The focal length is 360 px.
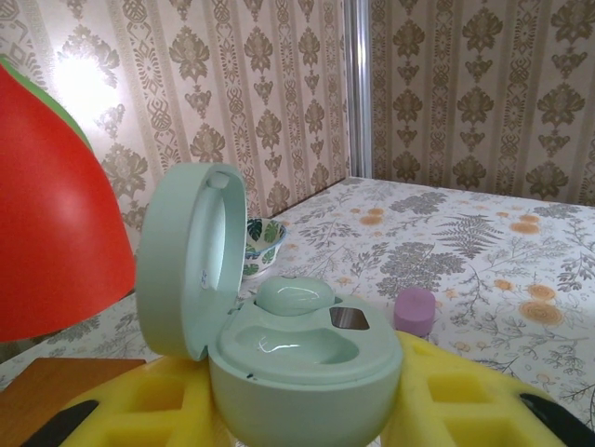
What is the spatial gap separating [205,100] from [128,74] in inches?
4.78

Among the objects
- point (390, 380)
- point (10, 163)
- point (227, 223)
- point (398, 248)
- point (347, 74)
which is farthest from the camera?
point (347, 74)

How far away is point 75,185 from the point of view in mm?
162

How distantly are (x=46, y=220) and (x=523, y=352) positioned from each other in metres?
0.387

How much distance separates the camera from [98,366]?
0.348 meters

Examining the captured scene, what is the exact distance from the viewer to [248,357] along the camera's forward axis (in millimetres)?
63

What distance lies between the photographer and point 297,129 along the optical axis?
733mm

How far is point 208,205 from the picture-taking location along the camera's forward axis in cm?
8.9

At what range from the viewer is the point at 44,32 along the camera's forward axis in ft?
1.266

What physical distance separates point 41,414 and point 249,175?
450 millimetres

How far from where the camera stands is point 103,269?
17.5 centimetres

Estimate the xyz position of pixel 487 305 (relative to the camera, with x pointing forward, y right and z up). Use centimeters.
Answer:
(40.3, 20.9, -9.2)

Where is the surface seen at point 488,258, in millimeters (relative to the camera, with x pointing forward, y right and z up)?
(492, 257, -47)

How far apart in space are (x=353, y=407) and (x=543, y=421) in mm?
29

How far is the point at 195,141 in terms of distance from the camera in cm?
55.5

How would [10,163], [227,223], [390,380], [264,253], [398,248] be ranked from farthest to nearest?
[398,248] → [264,253] → [10,163] → [227,223] → [390,380]

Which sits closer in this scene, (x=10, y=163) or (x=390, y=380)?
(x=390, y=380)

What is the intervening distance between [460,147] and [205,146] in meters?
0.524

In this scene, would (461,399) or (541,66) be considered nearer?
(461,399)

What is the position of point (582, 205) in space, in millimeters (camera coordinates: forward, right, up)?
(661, 520, 35)

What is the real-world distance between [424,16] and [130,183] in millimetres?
635

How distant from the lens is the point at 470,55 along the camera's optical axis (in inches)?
27.04

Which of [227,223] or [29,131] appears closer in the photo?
[227,223]
